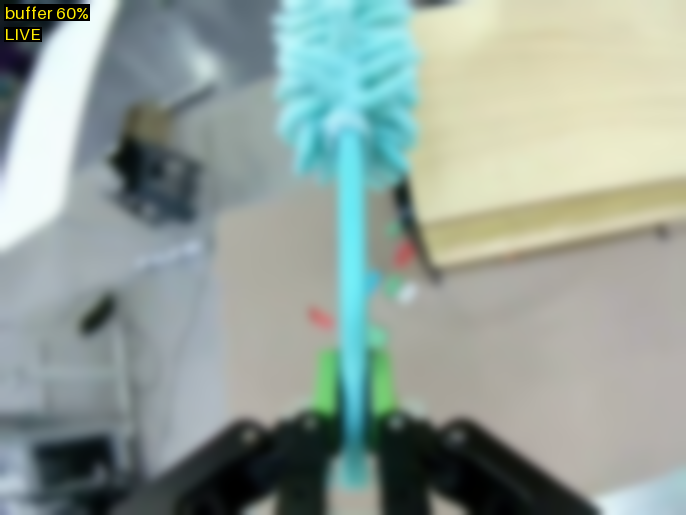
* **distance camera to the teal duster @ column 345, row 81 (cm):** 14.0
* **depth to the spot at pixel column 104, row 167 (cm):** 140.6
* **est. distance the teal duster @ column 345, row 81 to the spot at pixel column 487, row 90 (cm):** 17.6
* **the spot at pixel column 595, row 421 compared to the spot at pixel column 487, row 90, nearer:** spot at pixel column 487, row 90
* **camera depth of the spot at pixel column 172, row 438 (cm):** 163.6
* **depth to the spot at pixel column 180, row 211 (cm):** 177.2
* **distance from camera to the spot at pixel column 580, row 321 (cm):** 51.4
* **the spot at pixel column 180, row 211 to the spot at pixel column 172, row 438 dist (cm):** 111.3
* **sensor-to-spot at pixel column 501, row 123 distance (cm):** 25.8
